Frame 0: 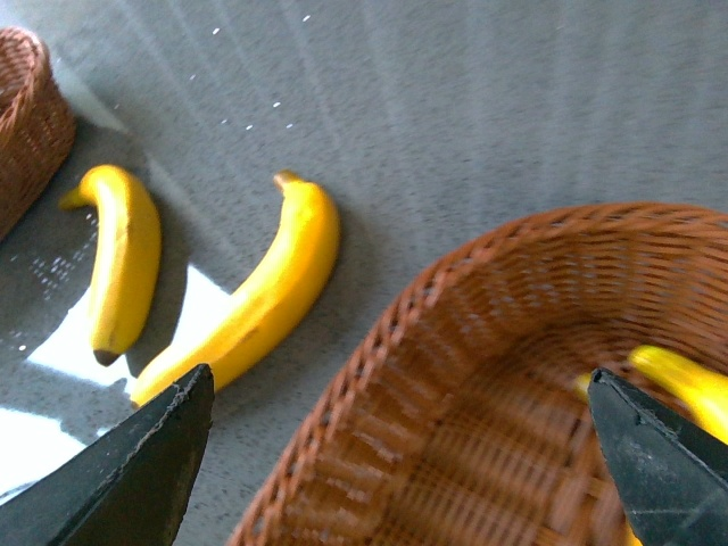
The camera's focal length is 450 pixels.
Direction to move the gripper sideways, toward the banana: left.
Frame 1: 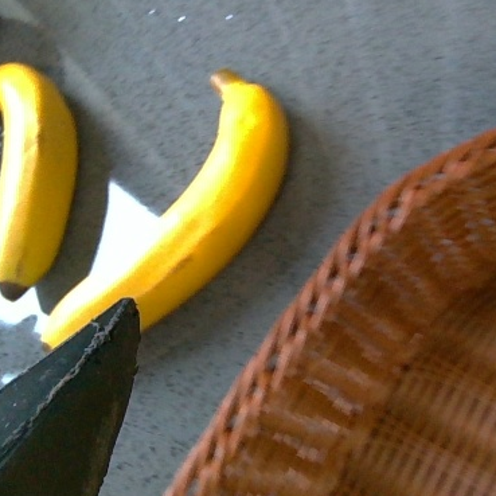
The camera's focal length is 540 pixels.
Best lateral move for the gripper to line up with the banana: left.
